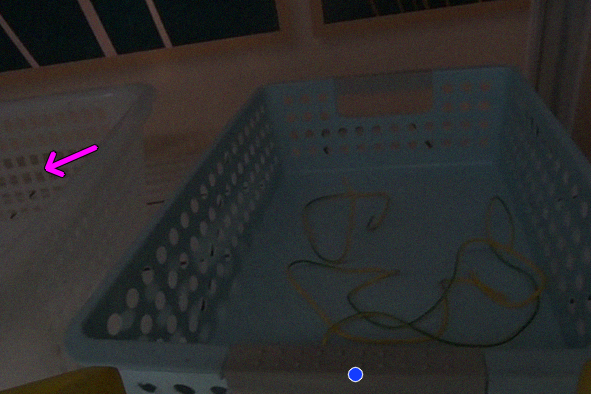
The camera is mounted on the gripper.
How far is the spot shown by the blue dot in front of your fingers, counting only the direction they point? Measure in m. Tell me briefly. Approx. 0.031 m.
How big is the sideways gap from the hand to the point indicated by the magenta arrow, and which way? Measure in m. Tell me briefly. 0.238 m to the left, more or less.
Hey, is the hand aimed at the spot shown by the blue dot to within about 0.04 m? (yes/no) Yes
